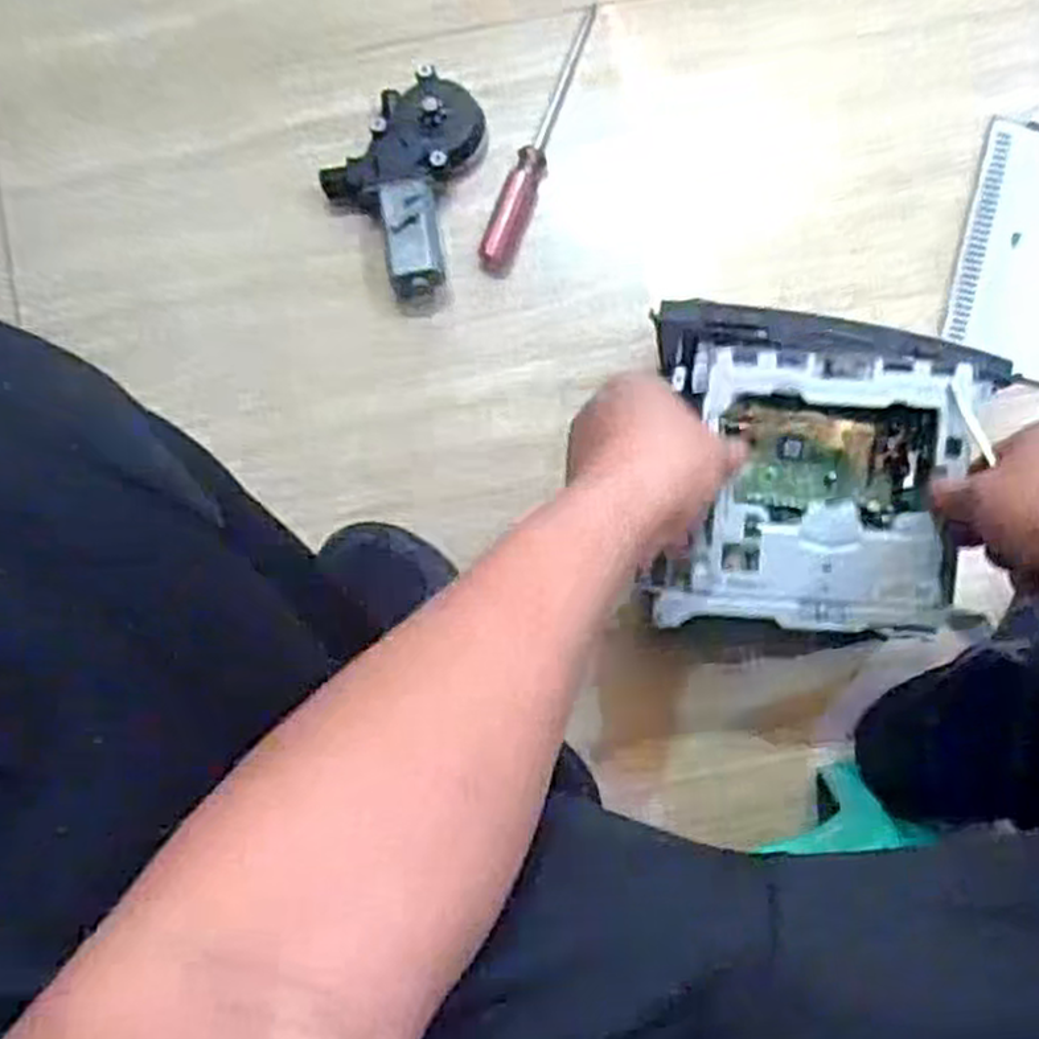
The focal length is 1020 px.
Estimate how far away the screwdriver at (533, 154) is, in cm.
72.2
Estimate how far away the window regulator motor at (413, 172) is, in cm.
70.6
